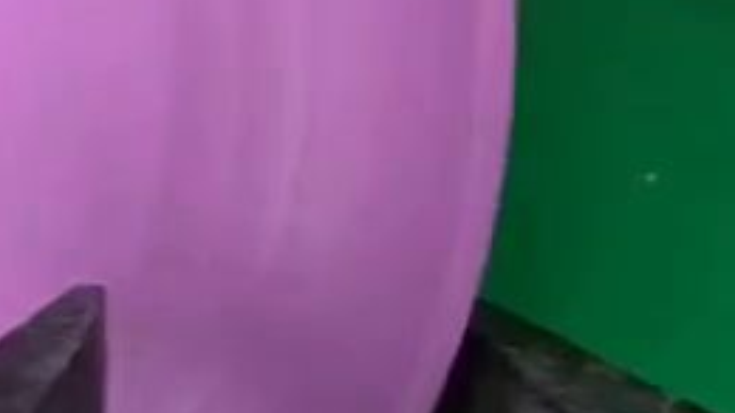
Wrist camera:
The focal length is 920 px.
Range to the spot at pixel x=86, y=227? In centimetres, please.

Somewhere near 11.0 centimetres.

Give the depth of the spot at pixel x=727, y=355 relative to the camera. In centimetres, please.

About 12.4 centimetres from the camera.

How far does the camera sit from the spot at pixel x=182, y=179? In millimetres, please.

107 millimetres, roughly.

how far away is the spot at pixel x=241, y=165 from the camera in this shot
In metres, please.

Somewhere near 0.103 metres.

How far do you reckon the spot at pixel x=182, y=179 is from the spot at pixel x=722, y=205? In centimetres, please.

Just about 6.5 centimetres.

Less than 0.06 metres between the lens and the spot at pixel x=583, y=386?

no

